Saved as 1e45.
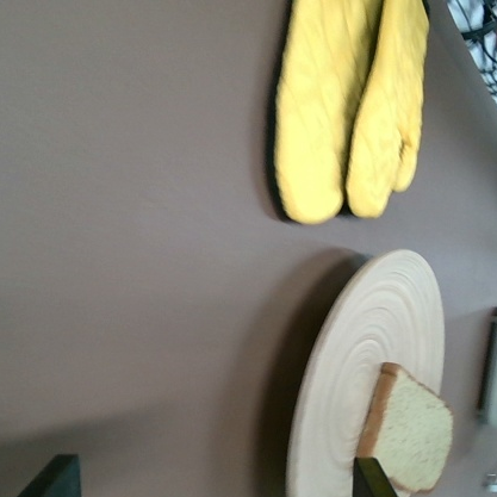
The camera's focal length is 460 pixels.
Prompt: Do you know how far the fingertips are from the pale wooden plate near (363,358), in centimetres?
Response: 25.7cm.

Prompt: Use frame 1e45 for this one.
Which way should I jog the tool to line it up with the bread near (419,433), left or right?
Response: Right.

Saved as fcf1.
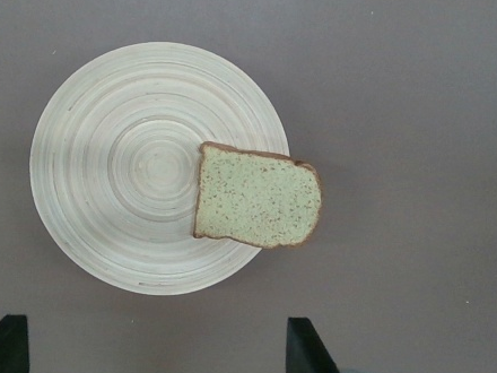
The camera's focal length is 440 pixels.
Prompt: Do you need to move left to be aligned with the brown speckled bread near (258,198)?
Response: Nope.

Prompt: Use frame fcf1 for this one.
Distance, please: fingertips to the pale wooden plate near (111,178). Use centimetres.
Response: 37.7cm.

